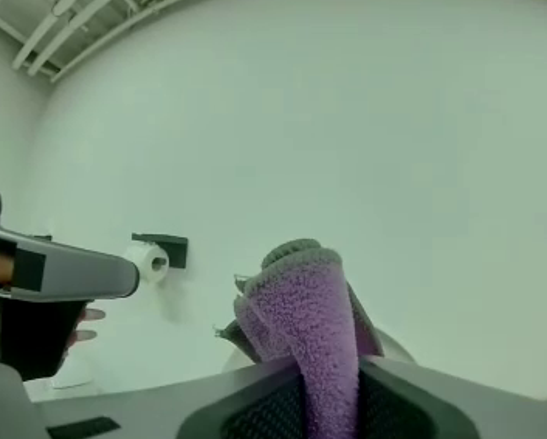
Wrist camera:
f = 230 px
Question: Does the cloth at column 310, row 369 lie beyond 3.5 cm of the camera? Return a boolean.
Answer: True

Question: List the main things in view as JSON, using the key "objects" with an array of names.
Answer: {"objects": ["purple cloth", "toilet paper roll", "dark roll holder", "pale wall", "gripper"]}

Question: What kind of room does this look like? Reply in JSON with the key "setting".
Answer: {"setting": "bathroom"}

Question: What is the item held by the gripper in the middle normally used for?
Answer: It is normally used for wiping and drying surfaces.

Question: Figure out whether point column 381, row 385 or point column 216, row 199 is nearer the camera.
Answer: Point column 381, row 385.

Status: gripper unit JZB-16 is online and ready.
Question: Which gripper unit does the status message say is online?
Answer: Unit JZB-16

